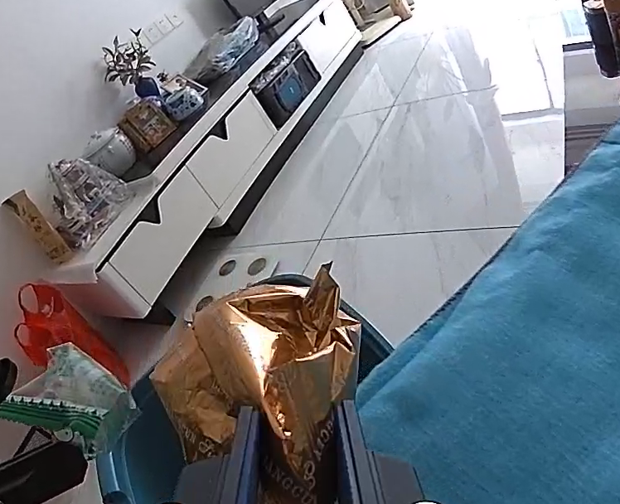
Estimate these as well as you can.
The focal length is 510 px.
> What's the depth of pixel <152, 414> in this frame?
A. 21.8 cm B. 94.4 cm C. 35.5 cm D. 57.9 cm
C
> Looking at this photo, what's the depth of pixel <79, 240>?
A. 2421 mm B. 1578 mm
B
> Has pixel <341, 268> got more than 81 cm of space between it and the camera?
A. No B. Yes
B
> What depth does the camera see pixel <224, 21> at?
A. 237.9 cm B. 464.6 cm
A
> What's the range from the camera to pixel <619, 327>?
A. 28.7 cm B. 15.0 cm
B
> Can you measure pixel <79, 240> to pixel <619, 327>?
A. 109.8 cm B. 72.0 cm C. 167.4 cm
C
